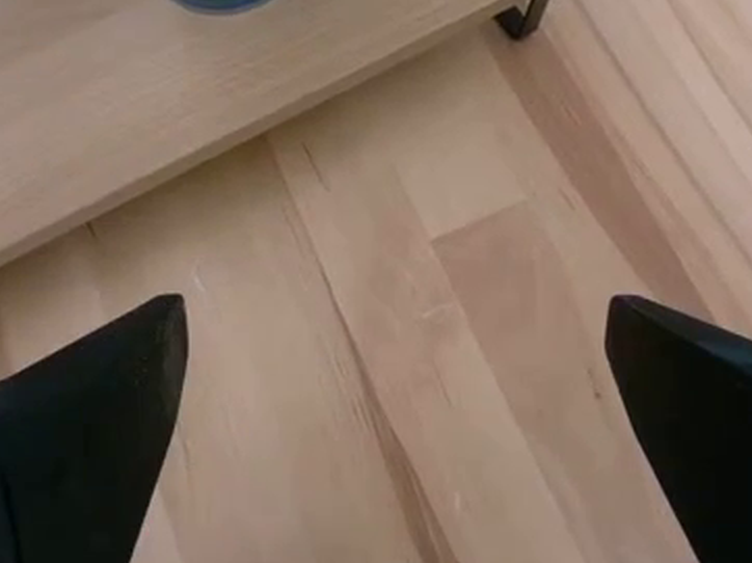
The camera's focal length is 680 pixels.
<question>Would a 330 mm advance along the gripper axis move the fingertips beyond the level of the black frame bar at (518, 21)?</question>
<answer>Yep</answer>
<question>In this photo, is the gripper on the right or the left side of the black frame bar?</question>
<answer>Left</answer>
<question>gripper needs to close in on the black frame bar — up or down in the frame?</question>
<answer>Up</answer>
